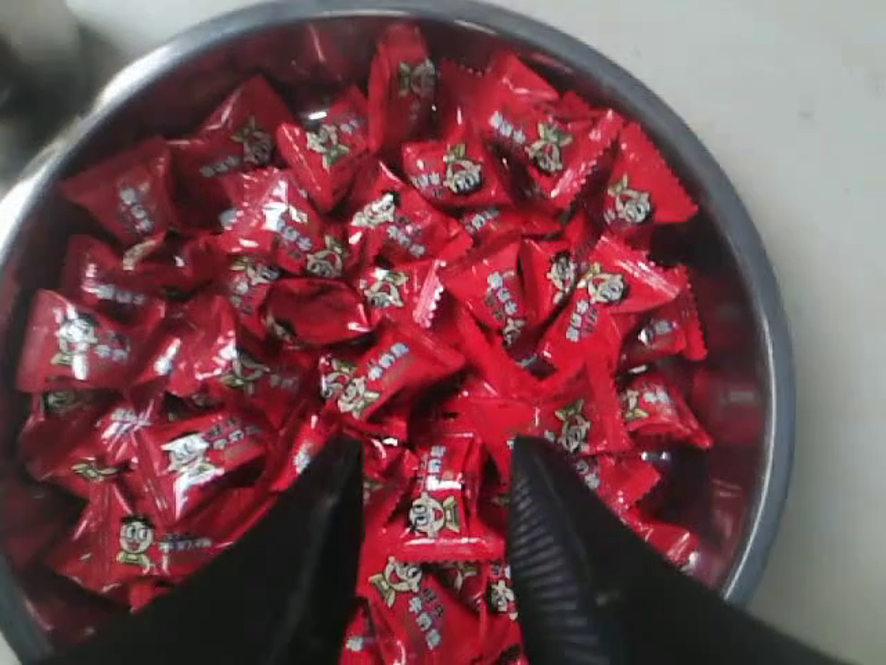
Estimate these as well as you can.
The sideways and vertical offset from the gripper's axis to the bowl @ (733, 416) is 0.086 m right and 0.028 m down.
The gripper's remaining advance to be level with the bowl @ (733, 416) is 0.072 m.
